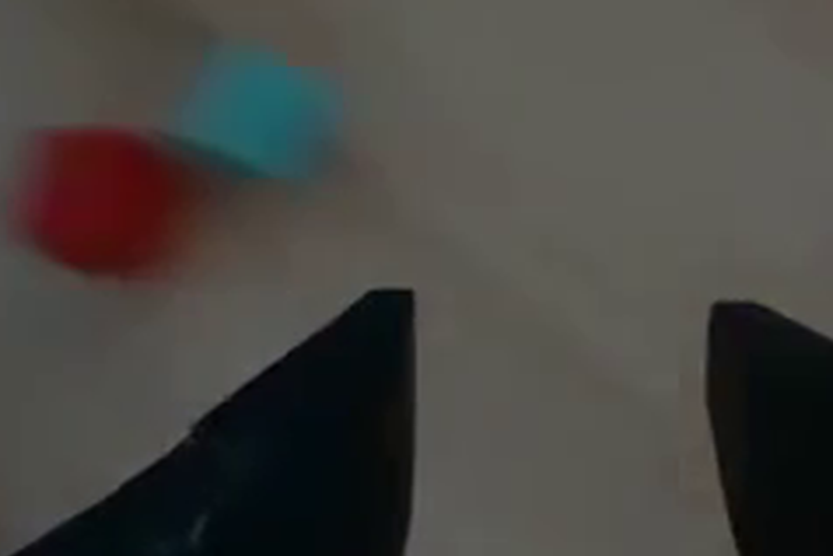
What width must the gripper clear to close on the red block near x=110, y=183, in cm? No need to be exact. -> 4 centimeters
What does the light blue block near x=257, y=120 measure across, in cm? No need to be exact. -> 4 centimeters
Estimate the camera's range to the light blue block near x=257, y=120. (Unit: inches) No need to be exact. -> 12 inches
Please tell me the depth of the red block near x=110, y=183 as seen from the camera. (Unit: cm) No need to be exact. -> 28 centimeters
